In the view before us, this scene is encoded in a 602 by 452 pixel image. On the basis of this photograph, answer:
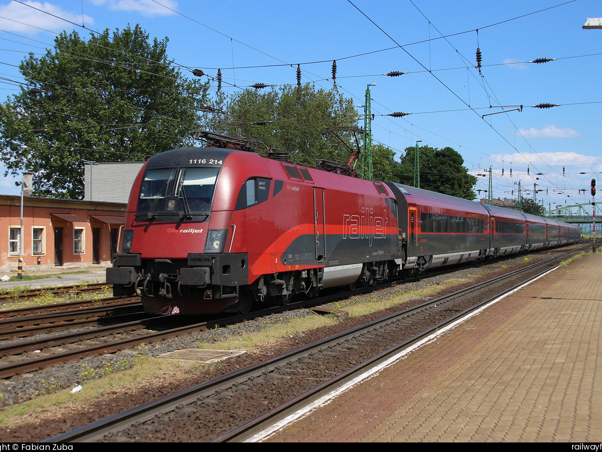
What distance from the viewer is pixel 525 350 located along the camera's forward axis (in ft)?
28.8

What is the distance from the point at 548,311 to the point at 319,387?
9244 mm

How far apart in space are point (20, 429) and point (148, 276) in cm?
536

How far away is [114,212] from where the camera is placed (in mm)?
30372

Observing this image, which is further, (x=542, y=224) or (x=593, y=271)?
(x=542, y=224)

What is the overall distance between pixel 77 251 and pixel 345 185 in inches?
762

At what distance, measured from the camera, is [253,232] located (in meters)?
11.0

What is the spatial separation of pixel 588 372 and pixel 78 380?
24.0 feet

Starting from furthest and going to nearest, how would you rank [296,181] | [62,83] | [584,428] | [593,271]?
1. [62,83]
2. [593,271]
3. [296,181]
4. [584,428]

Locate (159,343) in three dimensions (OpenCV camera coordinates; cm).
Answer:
(-265, 220, 930)

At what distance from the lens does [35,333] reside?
32.8 feet

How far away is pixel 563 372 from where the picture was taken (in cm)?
719

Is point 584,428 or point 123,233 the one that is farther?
point 123,233

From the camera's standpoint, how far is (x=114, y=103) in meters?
43.8

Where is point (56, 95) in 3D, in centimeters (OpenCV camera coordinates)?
(-2285, -1219, 4631)

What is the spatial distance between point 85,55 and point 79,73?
203cm

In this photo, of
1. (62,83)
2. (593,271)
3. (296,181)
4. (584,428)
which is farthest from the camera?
(62,83)

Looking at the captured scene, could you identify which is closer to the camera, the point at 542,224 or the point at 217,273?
the point at 217,273

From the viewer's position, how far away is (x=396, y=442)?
15.7ft

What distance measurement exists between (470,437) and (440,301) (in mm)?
10891

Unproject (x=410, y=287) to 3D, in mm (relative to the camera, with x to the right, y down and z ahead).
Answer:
(4292, 2386, 19494)

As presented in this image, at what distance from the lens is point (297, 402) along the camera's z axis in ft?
20.0

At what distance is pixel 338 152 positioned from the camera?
169 feet
